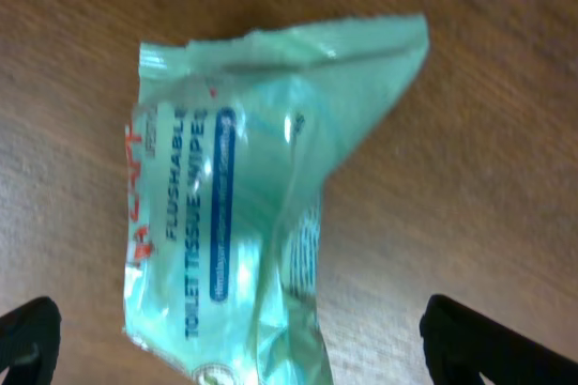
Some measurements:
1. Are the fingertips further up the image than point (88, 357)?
yes
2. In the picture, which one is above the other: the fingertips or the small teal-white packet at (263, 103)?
the small teal-white packet at (263, 103)
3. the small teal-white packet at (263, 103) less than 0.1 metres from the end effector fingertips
yes
